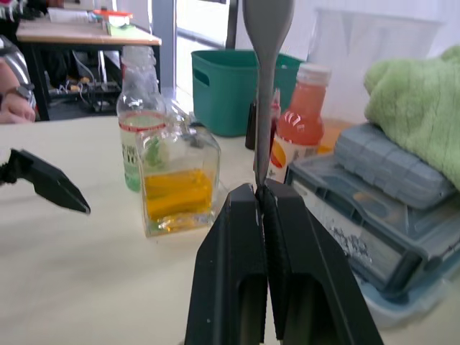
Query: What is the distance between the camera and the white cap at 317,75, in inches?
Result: 13.1
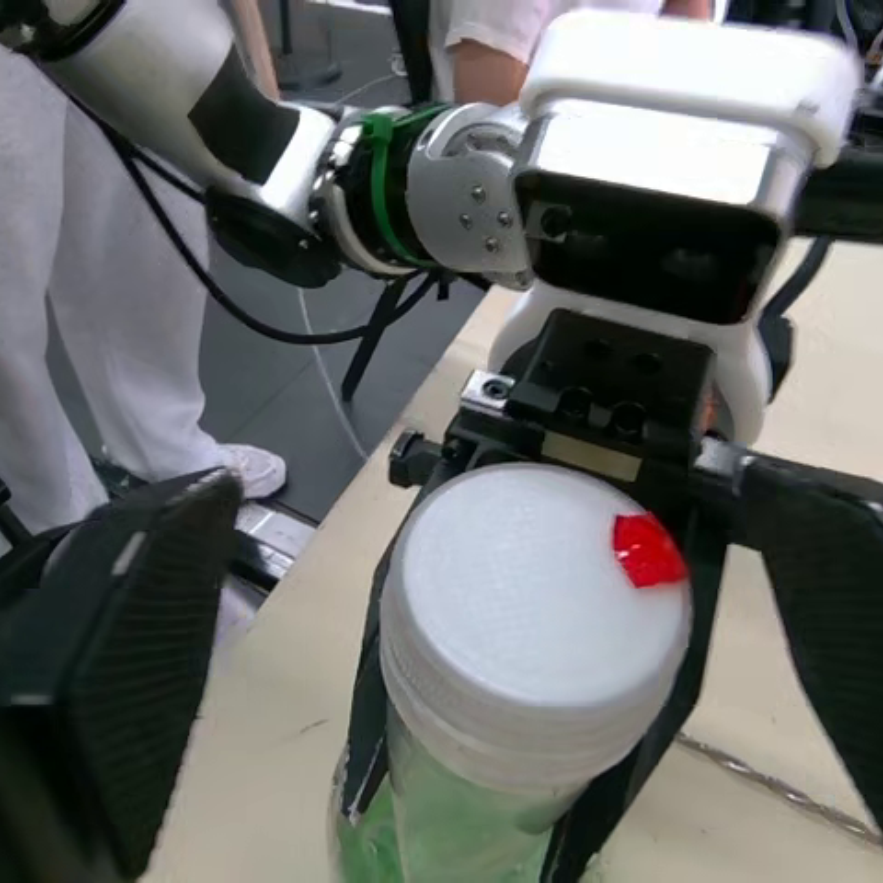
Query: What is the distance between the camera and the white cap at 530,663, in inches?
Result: 3.2
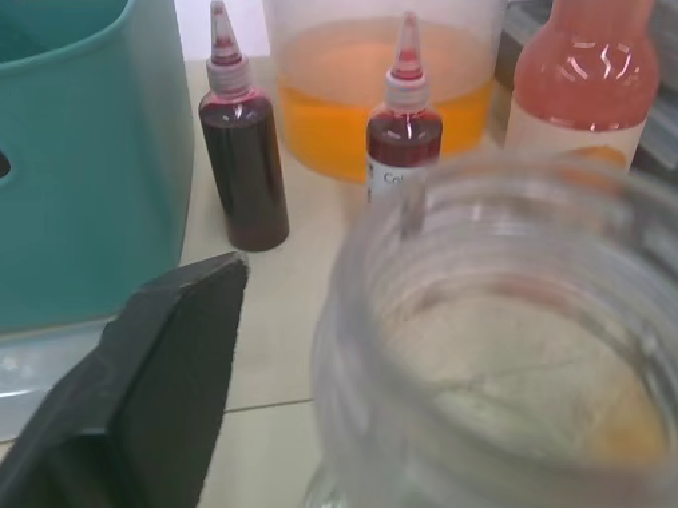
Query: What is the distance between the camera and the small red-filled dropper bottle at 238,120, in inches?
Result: 10.5
